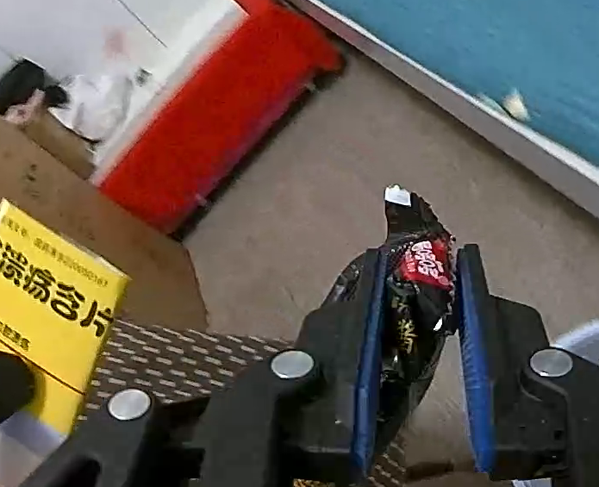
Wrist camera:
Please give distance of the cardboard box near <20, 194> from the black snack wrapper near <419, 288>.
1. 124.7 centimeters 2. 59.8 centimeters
1. 124.7 centimeters
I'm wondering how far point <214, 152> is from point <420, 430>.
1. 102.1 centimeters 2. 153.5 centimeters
1. 102.1 centimeters
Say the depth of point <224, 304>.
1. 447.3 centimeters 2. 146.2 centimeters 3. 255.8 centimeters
2. 146.2 centimeters
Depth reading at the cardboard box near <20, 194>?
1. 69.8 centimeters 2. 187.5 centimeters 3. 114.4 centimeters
3. 114.4 centimeters
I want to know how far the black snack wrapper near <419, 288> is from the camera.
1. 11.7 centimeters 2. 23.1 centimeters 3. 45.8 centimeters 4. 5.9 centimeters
1. 11.7 centimeters
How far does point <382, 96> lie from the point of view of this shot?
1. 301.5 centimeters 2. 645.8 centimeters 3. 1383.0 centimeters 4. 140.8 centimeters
4. 140.8 centimeters
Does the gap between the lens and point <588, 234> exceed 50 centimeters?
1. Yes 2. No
1. Yes
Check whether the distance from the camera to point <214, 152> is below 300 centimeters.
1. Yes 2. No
1. Yes
